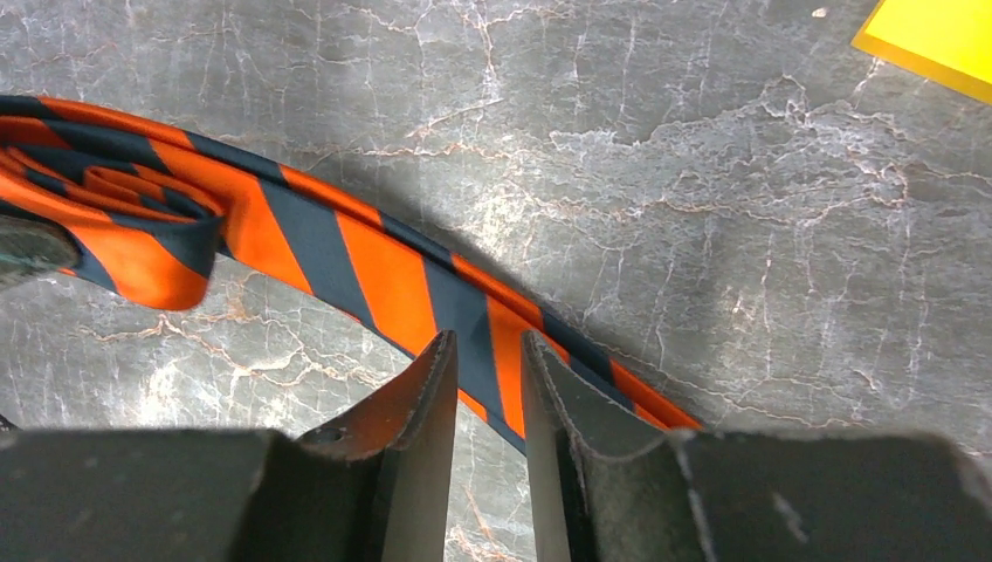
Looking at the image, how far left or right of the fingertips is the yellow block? right 101 mm
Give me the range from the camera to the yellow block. 115 mm
